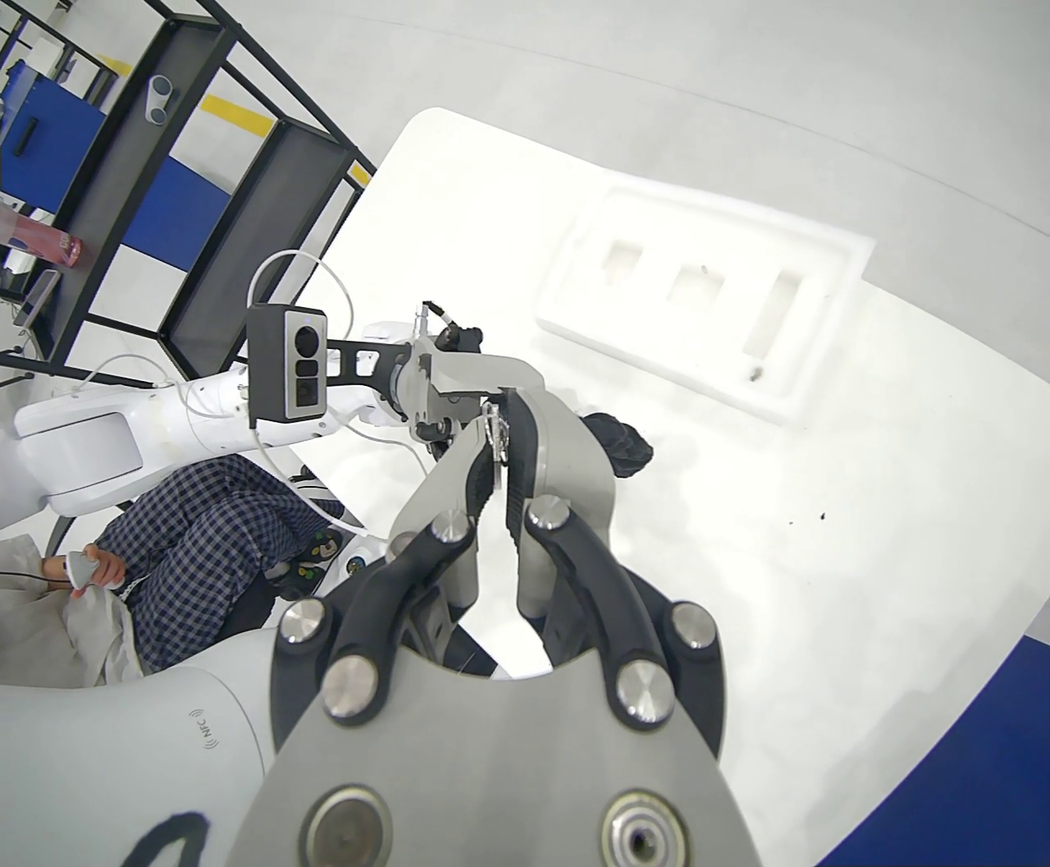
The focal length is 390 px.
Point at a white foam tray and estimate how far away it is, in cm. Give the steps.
Pixel: (719, 296)
Endpoints: (572, 229), (833, 335)
Size in pixels = √((833 - 572)² + (335 - 229)²) = 282 px
Actual size ≈ 31.2 cm
Depth = focal length · actual size / size in pixels = 390 · 31.2 / 282 = 43.1 cm
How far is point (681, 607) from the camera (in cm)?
7.1
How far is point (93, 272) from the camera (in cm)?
75.7
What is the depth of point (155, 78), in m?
0.69
